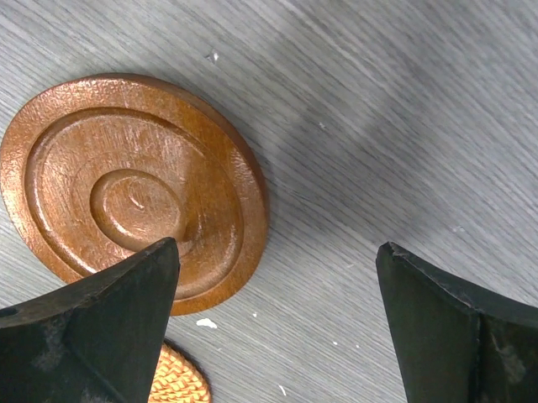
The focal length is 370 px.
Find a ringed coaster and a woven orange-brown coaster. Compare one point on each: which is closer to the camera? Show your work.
Ringed coaster: at (131, 171), depth ≈ 14.3 cm
Woven orange-brown coaster: at (180, 386), depth ≈ 20.8 cm
Compare the depths: 14.3 < 20.8
Closer: ringed coaster
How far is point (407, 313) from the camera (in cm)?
11.5
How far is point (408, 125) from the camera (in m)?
0.131
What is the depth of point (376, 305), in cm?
17.4
